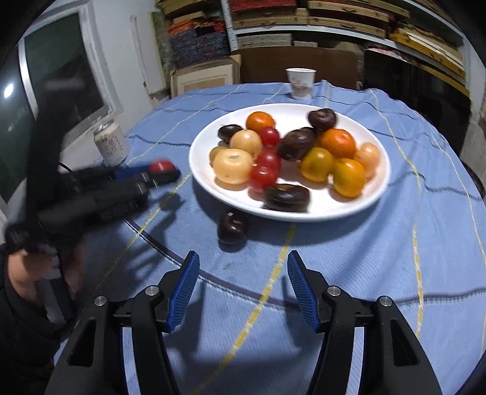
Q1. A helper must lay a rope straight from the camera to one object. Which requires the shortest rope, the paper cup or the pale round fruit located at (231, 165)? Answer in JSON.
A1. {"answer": "the pale round fruit"}

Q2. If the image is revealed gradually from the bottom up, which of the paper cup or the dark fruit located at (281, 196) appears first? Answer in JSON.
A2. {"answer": "the dark fruit"}

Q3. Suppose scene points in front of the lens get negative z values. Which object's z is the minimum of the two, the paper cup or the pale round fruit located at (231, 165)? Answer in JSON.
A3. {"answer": "the paper cup"}

